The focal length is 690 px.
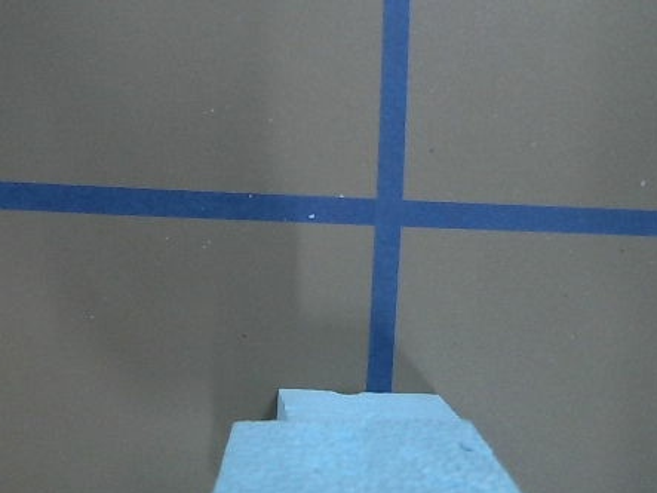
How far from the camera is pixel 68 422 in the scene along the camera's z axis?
0.815 ft

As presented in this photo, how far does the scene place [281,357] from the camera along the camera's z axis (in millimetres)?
256

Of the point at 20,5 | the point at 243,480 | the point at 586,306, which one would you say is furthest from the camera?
the point at 586,306

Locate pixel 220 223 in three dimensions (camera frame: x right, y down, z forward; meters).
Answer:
(-0.039, -0.008, 0.250)

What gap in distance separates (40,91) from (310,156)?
9.8 cm

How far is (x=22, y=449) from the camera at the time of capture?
0.247 meters

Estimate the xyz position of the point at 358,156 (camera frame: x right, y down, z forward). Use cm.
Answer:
(1.1, -3.3, 25.4)

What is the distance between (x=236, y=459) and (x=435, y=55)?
16.7cm

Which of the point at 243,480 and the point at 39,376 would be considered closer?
the point at 243,480

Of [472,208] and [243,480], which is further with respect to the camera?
[472,208]

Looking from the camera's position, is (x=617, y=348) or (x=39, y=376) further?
(x=617, y=348)

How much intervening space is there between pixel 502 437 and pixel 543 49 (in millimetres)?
148

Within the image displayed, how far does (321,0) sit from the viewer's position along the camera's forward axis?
247 mm

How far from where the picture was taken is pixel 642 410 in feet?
0.906

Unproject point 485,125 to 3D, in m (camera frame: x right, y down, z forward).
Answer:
(0.059, -0.045, 0.259)

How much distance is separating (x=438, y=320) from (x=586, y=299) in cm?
5.9

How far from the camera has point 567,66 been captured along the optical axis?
0.261m

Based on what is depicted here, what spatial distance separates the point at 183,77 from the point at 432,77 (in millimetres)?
91

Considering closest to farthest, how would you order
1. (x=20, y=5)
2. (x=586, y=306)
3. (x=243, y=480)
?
(x=243, y=480) → (x=20, y=5) → (x=586, y=306)

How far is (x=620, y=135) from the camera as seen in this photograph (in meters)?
0.266

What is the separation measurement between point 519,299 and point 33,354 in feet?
0.595

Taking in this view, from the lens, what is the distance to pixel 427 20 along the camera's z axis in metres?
0.253

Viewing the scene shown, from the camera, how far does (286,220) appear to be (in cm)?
25.2
